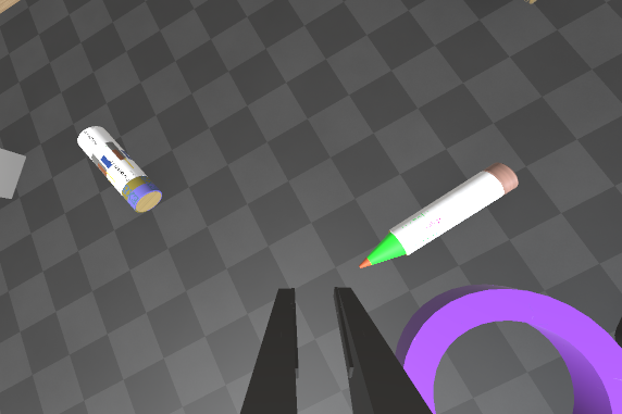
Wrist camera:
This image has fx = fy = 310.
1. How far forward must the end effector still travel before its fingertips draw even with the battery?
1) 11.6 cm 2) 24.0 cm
1
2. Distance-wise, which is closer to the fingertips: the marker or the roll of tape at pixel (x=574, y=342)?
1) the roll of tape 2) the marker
2
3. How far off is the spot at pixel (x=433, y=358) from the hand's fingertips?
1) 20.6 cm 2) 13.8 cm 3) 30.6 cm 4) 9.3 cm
4
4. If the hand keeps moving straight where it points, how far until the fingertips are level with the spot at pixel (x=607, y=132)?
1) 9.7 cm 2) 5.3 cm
1
